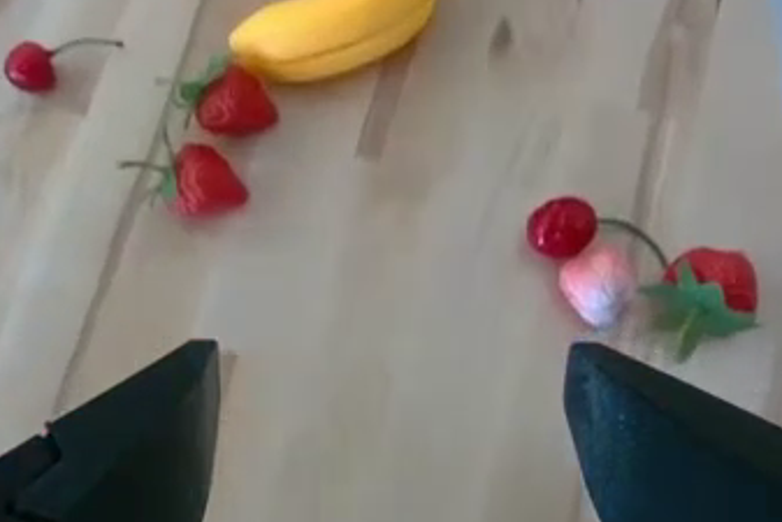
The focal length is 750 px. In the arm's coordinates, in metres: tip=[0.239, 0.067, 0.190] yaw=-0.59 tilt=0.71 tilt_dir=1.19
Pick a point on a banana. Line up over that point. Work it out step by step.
Banana: pixel (337, 19)
Spot straight below the gripper: (445, 457)
Offset right in the picture ~ -0.034 m
Offset up in the picture ~ 0.172 m
Picture right, in the arm's axes = (cos(yaw), sin(yaw)) = (cos(-0.59), sin(-0.59)) = (0.831, -0.556)
Picture up, in the arm's axes = (-sin(yaw), cos(yaw)) = (0.556, 0.831)
Move = offset right * picture right + offset up * picture up = -0.034 * (0.831, -0.556) + 0.172 * (0.556, 0.831) = (0.067, 0.162) m
Goal = tip + move = (0.239, 0.067) + (0.067, 0.162) = (0.306, 0.229) m
Length of the move = sqrt(0.067**2 + 0.162**2) = 0.175 m
Lined up before the move (within 0.02 m)? 0.175 >= 0.02, so no
